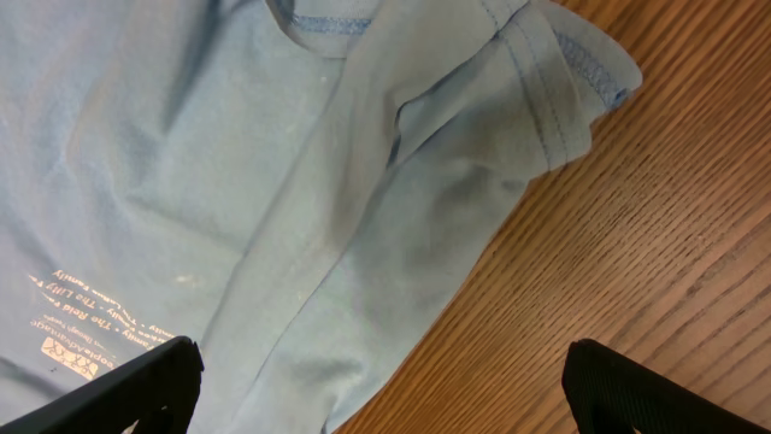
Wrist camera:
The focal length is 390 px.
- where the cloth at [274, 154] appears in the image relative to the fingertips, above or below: above
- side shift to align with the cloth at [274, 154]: left by 5.3 cm
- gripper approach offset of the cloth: 11.1 cm
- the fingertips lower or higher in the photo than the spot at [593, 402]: higher
